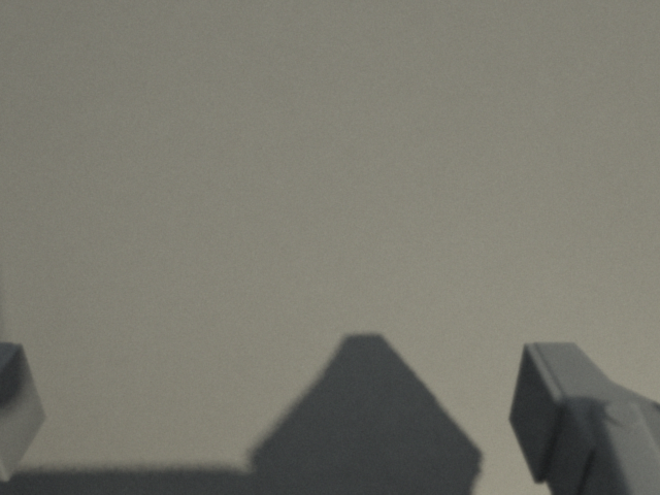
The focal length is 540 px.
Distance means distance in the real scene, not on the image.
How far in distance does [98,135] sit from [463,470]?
146 mm

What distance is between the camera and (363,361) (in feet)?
0.455

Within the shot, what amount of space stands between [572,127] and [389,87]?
0.212 feet

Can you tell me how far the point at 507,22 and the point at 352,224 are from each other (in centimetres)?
12.1

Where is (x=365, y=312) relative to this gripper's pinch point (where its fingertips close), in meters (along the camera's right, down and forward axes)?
(0.021, -0.009, 0.041)

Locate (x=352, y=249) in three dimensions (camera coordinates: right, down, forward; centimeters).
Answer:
(0.6, 0.0, 15.7)

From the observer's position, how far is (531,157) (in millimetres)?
181

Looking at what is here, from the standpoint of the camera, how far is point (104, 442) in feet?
0.404

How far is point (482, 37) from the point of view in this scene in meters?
0.214

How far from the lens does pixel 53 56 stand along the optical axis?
0.193m

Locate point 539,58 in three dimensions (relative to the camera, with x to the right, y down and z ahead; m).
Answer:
(0.080, -0.072, 0.210)

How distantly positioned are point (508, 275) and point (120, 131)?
12.9 centimetres

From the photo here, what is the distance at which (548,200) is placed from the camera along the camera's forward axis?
0.172m

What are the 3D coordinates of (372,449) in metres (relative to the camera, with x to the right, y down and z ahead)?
(0.010, 0.047, 0.127)

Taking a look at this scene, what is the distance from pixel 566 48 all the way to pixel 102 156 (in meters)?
0.176

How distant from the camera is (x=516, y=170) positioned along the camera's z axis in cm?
17.7

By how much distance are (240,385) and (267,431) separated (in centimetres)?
1.3

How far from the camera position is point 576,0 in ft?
0.762

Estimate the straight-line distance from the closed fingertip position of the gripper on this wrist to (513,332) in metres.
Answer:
0.072

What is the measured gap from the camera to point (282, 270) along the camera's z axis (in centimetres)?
15.1
